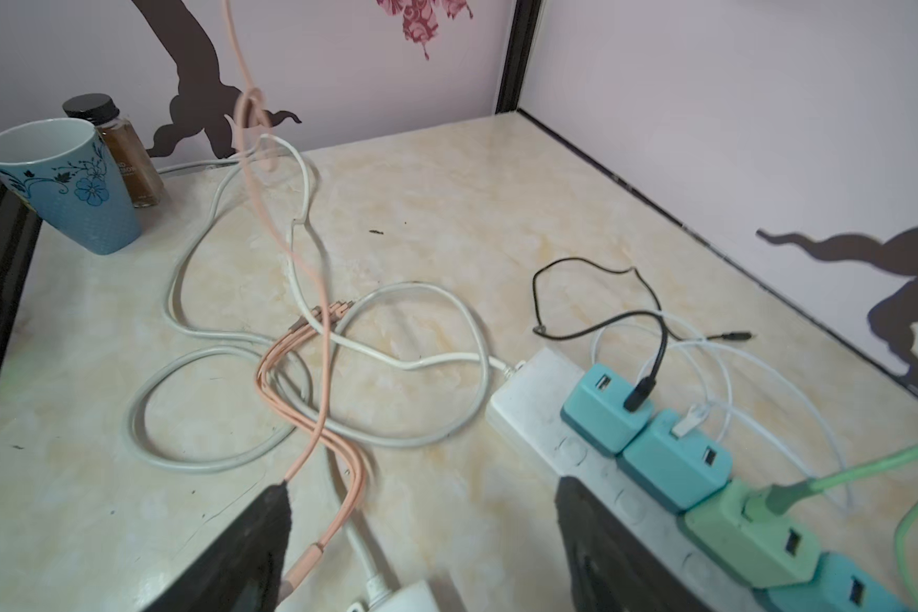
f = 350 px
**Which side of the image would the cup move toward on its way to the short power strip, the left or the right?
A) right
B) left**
A)

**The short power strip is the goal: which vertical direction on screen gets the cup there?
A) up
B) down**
B)

